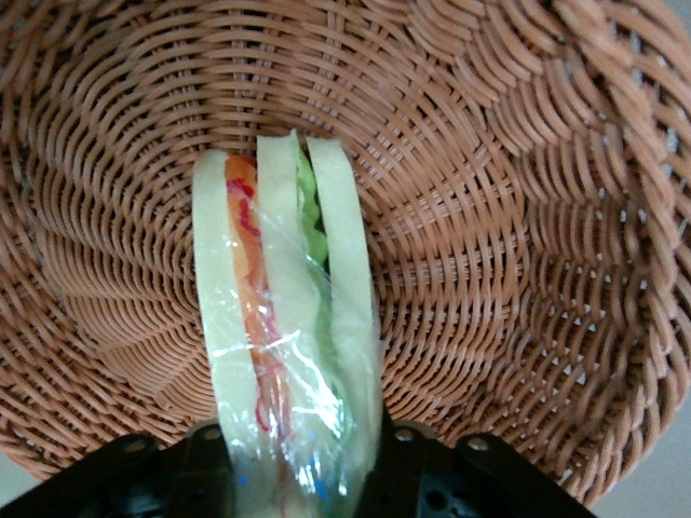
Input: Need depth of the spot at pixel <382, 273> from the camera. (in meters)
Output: 0.162 m.
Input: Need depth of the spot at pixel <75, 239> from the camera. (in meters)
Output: 0.186 m.
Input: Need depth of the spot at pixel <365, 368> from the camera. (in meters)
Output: 0.115 m.
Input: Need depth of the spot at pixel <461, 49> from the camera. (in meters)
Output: 0.122 m.
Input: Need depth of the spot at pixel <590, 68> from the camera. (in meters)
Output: 0.096 m.
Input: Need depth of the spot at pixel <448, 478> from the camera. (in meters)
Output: 0.105 m.
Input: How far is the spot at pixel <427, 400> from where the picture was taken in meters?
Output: 0.195 m.
